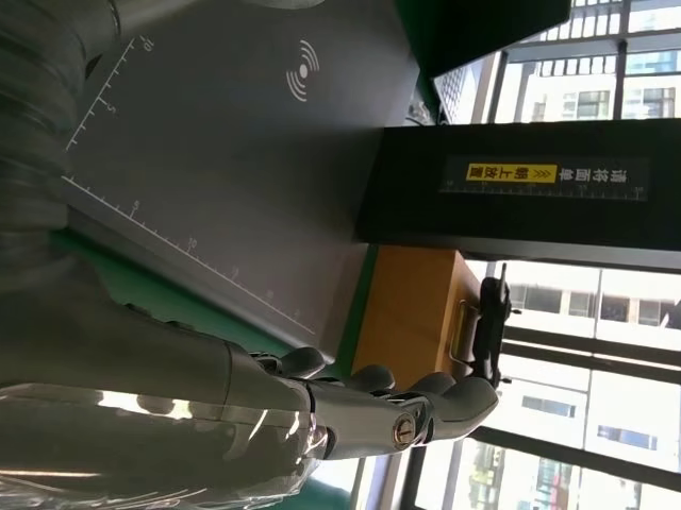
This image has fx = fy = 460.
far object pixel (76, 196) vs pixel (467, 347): pixel (467, 347)
